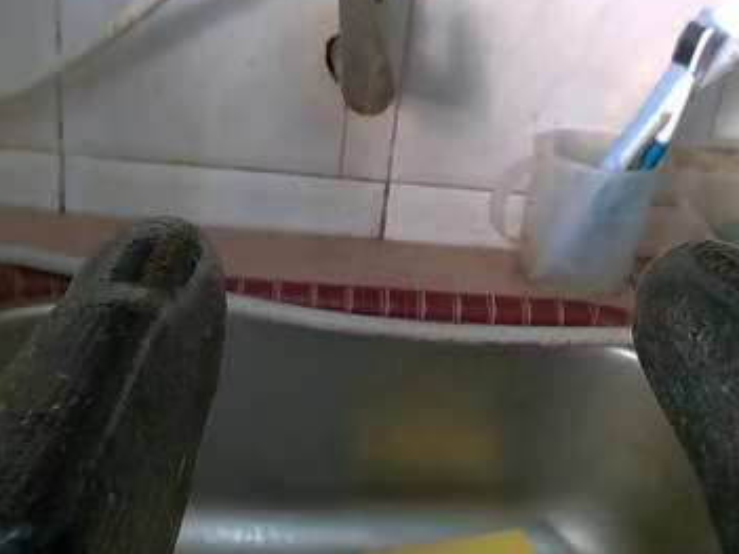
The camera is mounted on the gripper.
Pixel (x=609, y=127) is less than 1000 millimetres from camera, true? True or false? True.
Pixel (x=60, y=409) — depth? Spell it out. Sixty-five millimetres.
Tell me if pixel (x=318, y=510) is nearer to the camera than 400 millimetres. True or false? False.
